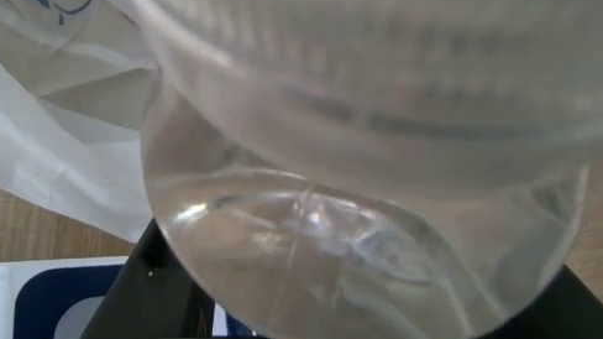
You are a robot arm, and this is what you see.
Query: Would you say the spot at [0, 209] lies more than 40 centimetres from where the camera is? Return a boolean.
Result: false
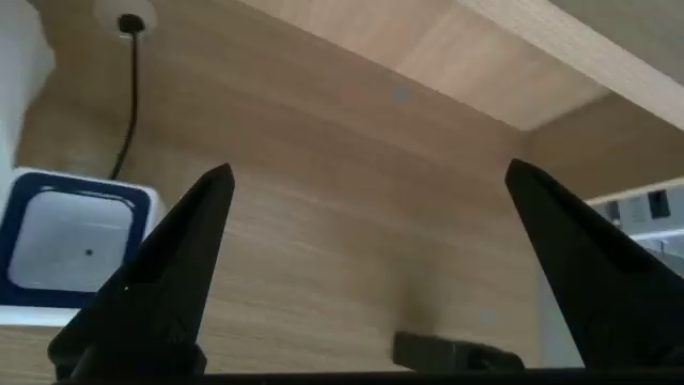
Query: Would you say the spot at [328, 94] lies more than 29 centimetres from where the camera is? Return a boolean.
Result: true
